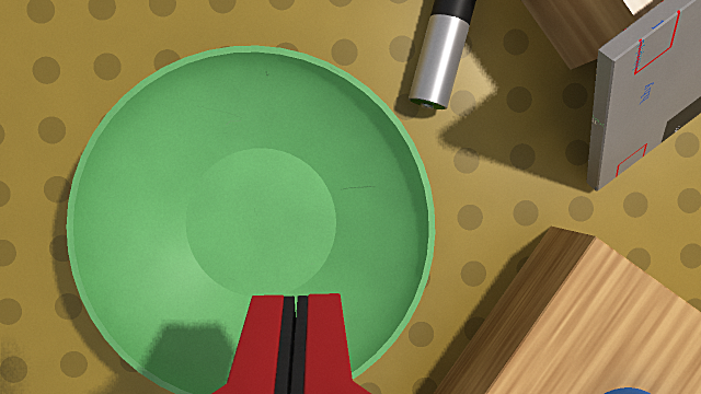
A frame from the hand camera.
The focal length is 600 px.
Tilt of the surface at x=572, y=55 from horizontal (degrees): 90
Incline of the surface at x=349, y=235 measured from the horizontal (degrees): 31
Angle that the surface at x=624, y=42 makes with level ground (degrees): 34
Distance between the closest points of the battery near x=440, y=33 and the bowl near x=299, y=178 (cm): 2.0
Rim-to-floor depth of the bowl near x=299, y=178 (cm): 2.6
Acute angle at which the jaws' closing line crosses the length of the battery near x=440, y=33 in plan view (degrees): 74
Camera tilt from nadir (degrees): 4
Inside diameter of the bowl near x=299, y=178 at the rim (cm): 11.1
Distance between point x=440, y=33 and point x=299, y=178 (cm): 7.1
